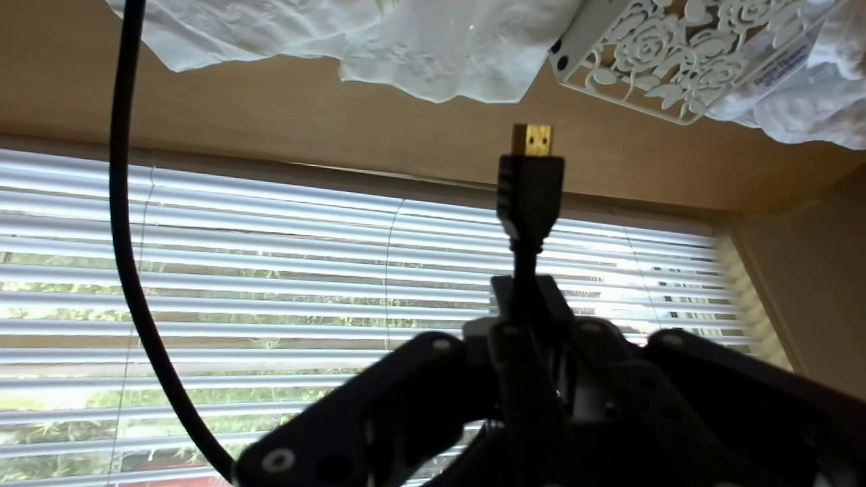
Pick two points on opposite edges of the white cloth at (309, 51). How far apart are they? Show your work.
Physical size ≈ 29.2 cm
Opposite edges: (153, 51), (547, 51)
Size in pixels = 547 - 153 = 394 px
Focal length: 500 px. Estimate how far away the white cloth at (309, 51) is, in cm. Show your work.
Distance = focal length * physical size / size in pixels = 500 * 29.2 / 394 = 37.1 cm
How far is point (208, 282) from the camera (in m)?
0.45
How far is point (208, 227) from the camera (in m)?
0.47
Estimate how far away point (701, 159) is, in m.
0.56
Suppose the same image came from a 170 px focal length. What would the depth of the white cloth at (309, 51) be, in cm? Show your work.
Distance = focal length * physical size / size in pixels = 170 * 29.2 / 394 = 12.6 cm
